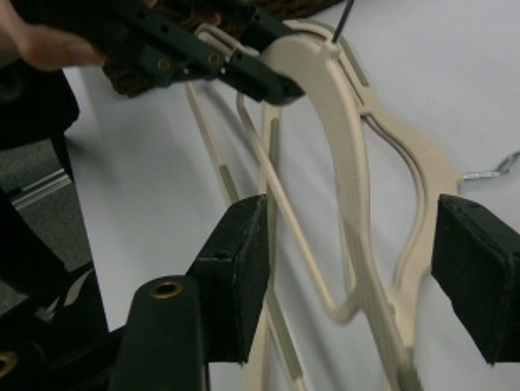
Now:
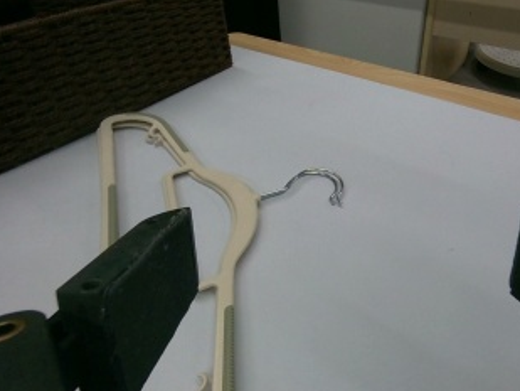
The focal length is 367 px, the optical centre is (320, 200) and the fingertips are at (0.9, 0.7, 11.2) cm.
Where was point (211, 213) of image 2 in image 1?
[391, 184]
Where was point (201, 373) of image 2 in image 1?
out of view
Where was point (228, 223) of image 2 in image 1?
[412, 208]
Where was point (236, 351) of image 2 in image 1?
out of view
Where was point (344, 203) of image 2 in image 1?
out of view
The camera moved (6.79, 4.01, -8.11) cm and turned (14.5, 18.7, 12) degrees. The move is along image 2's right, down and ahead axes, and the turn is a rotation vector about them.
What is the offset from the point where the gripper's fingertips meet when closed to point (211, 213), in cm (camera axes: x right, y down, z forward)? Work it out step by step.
In image 1: (391, 184)
Lens distortion: small
Without the rotation = (391, 184) rotated by (-14.5, -18.7, -12) degrees = (275, 276)
Shift in x = 275 - 211 = 64 px
Pixels from centre = 275 - 320 = -45 px
Depth = (focal length * move right - pixels from centre * move ahead) / shift = (367 * 6.79 - (-45) * (-8.11)) / 64 = (2491.93 - 364.95) / 64 = 2126.98 / 64 = 33.2 cm
Right of the camera = (x - centre x) * depth / focal length = (211 - 320) * 33.2 / 367 = -9.9 cm
Down from the camera = (y - centre y) * depth / focal length = (213 - 200) * 33.2 / 367 = 1.2 cm
Offset = (right, down, depth) - fingertips = (-9.9, 1.2, 33.2) - (0.9, 0.7, 11.2) = (-10.8, 0.5, 22.0) cm
Would closing now pinch that exact spot? no
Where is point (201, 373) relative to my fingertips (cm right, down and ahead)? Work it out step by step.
In image 1: out of view, so can't triangulate
Depth by eye ≈ 22.1 cm
Right of the camera ≈ -7.3 cm
Down from the camera ≈ 10.5 cm
Offset = (right, down, depth) - fingertips = (-7.3, 10.5, 22.1) - (0.9, 0.7, 11.2) = (-8.2, 9.8, 10.9) cm
Would closing now pinch that exact spot? no
